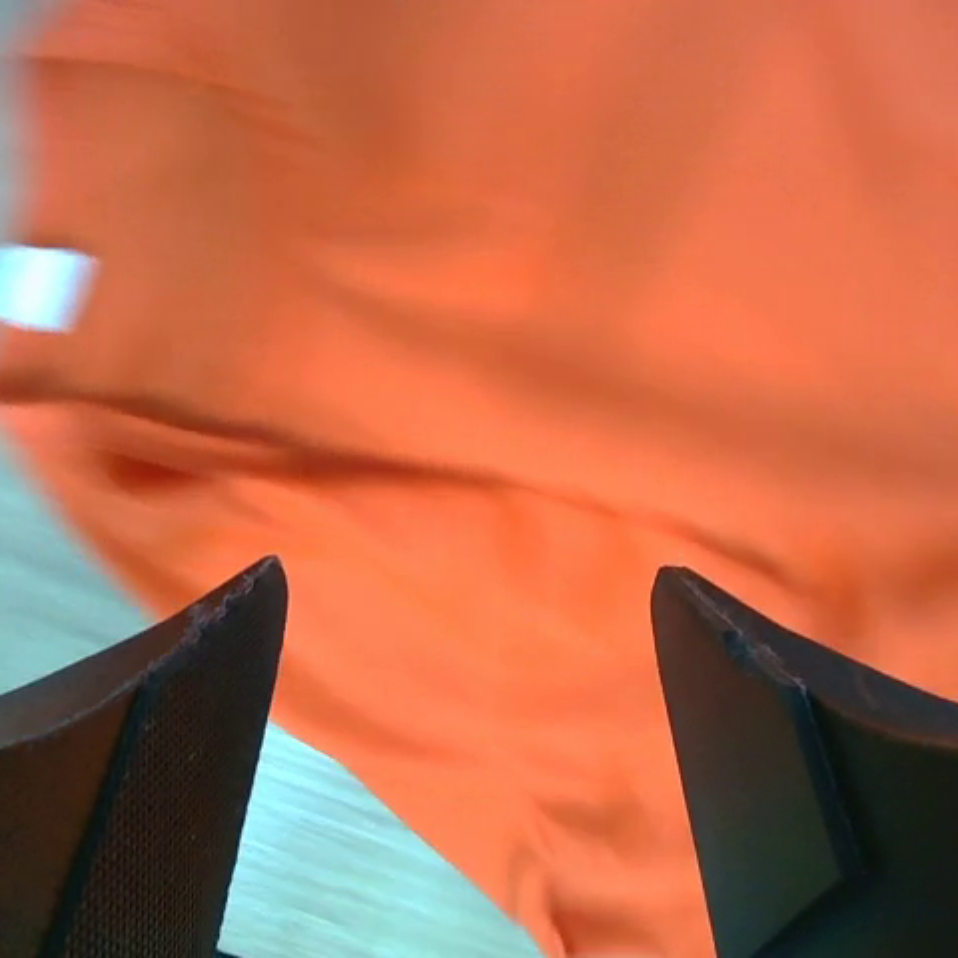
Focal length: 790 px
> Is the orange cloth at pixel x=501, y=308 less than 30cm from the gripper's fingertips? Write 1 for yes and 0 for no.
1
